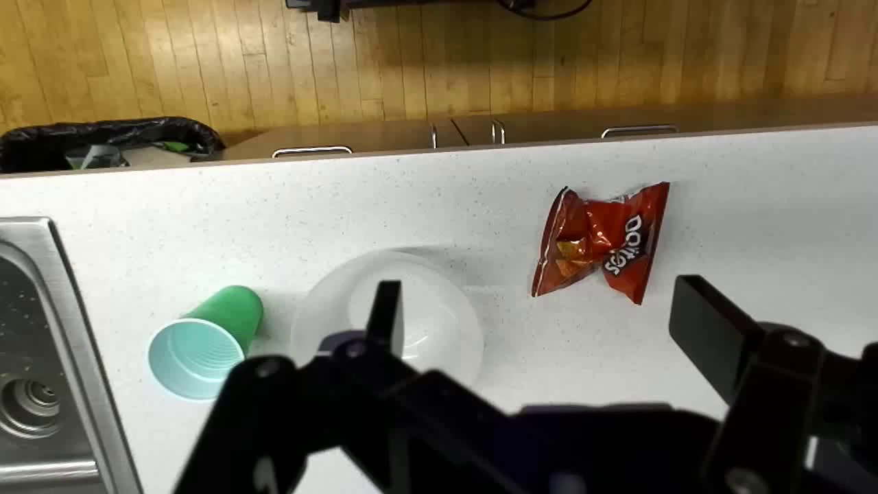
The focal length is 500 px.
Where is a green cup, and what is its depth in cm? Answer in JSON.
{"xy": [199, 345], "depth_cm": 53.0}
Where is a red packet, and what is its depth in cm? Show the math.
Pixel: (601, 232)
Edges: (545, 227), (654, 250)
Size in the image = sqrt((654 - 545)^2 + (250 - 227)^2) = 111 px
Physical size: about 11.3 cm
Distance = focal length * physical size / size in the image = 500 * 11.3 / 111 = 50.9 cm
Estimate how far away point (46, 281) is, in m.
0.576
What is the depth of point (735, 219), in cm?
58.1
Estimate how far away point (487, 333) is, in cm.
62.2
